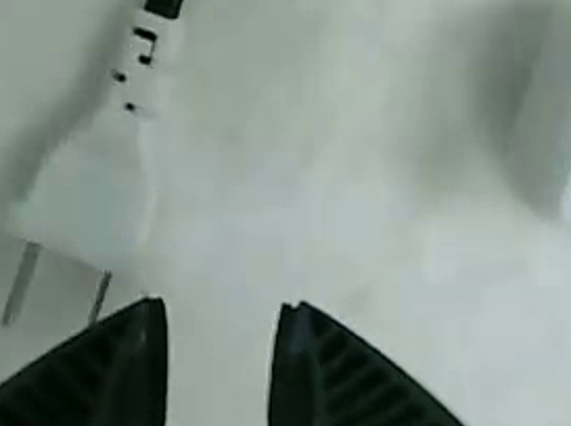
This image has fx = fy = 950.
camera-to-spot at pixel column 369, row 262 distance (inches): 6.2
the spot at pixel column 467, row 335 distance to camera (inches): 6.3
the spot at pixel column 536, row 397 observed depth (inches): 6.4
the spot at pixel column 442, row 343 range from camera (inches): 6.4
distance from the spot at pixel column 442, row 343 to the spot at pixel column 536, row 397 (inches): 0.7
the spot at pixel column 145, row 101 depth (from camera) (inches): 5.9
